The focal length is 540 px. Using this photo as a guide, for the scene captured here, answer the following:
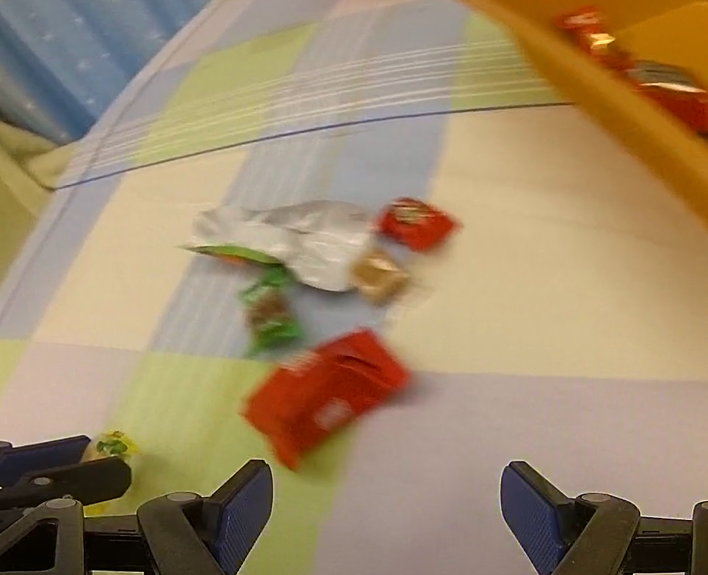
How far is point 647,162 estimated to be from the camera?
230 millimetres

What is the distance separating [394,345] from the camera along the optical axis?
0.790 feet

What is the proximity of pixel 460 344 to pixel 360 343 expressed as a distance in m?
0.042

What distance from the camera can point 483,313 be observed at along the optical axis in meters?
0.232

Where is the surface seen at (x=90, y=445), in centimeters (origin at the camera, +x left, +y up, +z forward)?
(12.8, -7.3, 23.5)

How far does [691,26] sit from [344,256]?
280mm

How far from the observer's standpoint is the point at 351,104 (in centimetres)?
37.0

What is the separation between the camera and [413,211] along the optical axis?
0.866ft

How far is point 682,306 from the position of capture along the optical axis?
195 millimetres

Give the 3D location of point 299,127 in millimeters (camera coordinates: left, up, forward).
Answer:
(39, 115, 381)

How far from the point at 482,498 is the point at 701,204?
0.490ft

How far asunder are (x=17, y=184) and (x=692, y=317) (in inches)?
55.26

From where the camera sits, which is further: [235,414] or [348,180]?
[348,180]

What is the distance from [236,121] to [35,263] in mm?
225

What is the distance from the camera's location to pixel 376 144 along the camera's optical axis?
13.09 inches

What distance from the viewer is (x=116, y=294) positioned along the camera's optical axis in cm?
35.6

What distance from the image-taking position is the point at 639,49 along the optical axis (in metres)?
0.290

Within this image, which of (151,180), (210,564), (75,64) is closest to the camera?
(210,564)

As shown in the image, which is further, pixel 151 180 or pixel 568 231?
pixel 151 180

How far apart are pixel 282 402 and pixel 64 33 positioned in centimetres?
115.2

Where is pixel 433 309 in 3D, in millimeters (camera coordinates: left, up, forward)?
(-36, -10, 244)

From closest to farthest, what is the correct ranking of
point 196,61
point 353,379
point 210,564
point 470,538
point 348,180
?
point 210,564
point 470,538
point 353,379
point 348,180
point 196,61

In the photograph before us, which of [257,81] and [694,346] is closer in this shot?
[694,346]
